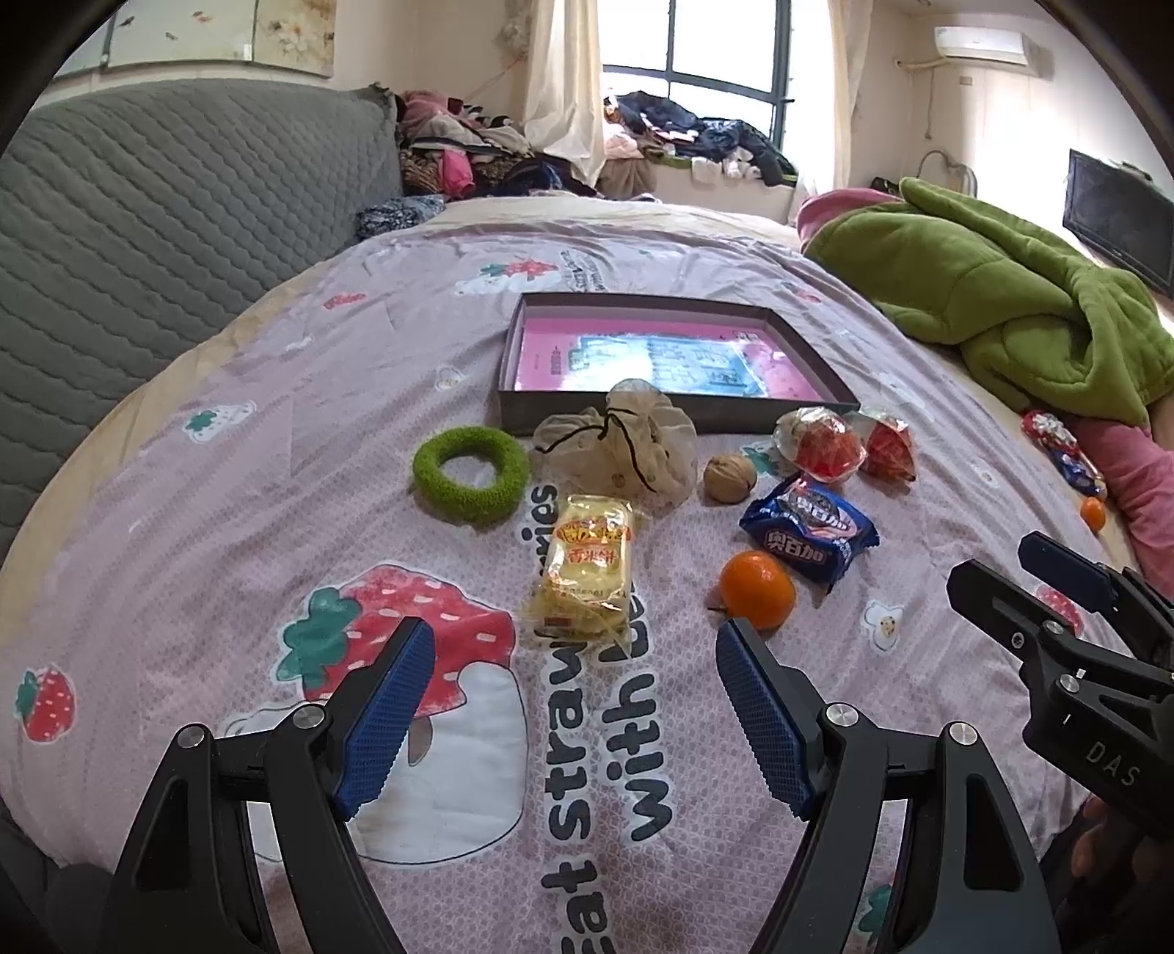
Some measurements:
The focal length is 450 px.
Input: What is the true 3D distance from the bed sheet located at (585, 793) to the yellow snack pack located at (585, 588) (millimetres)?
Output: 86 millimetres
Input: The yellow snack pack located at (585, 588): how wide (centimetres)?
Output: 3.8 centimetres
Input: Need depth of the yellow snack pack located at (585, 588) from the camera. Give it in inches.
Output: 7.4 inches
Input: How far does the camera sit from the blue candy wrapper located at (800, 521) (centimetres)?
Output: 22.0 centimetres
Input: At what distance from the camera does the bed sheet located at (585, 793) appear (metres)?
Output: 0.150 metres
